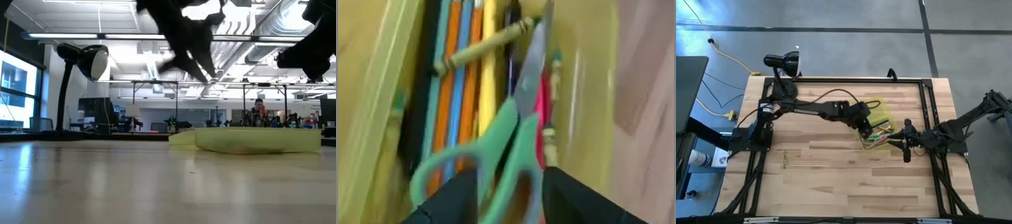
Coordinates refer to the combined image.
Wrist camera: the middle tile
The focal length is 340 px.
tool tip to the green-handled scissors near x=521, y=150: 0.10m
